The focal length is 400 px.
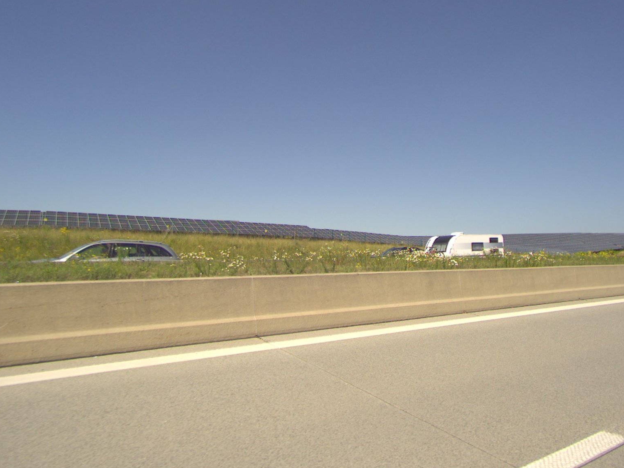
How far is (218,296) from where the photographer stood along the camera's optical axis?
5981mm

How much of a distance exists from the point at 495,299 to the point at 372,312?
383 cm

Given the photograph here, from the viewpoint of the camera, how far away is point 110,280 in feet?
17.0

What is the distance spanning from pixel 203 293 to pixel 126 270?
65.1 inches

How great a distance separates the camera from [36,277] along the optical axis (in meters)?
5.48

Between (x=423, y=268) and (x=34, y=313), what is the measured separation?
6884 millimetres

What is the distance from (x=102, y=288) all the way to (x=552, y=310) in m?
8.84

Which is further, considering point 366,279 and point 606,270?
point 606,270

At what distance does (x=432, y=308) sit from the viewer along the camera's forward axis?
839cm

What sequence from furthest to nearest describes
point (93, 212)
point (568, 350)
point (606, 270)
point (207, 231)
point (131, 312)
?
point (93, 212)
point (207, 231)
point (606, 270)
point (568, 350)
point (131, 312)

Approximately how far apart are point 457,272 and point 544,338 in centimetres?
283

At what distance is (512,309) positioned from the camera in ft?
29.6

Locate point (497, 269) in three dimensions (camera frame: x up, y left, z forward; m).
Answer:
(-0.81, -4.49, 9.96)

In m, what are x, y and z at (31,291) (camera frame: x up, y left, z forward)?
(-0.66, 3.40, 4.69)

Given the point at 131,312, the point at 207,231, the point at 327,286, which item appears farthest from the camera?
the point at 207,231

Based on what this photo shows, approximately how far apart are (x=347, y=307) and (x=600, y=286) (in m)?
9.67

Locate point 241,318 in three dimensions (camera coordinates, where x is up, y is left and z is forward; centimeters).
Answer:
(-125, 108, 606)

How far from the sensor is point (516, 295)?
10091mm

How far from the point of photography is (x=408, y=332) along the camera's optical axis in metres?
6.60

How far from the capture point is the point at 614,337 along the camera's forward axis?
663 centimetres

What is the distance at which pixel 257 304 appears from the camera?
20.6 ft

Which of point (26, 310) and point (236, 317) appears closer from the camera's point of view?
point (26, 310)

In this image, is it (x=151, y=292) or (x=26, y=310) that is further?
(x=151, y=292)
